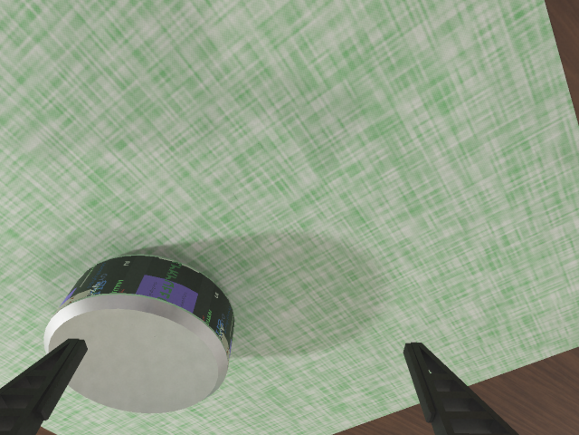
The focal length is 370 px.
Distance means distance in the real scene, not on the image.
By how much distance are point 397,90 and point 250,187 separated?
0.07 metres

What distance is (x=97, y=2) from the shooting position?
124 mm

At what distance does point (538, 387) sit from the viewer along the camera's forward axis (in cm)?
24.2

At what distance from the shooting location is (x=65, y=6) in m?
0.12

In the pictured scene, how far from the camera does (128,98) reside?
0.461 feet

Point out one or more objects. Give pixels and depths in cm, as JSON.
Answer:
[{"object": "can", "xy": [146, 333], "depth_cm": 16.0}]

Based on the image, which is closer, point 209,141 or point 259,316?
point 209,141

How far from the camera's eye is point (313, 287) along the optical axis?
0.19 meters

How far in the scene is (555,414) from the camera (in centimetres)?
25.9

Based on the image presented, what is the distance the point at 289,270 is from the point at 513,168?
0.11 meters

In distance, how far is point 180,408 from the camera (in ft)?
0.62

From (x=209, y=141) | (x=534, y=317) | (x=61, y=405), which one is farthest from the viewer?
(x=61, y=405)

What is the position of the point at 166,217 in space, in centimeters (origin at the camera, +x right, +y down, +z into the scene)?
(-5.7, 0.0, 17.0)

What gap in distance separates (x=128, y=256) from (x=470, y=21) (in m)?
0.17

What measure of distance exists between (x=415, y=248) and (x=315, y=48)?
4.09 inches

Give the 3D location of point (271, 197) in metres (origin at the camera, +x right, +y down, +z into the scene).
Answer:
(-0.008, -0.009, 0.164)

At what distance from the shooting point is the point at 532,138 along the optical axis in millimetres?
150

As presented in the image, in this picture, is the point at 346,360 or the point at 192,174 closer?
the point at 192,174
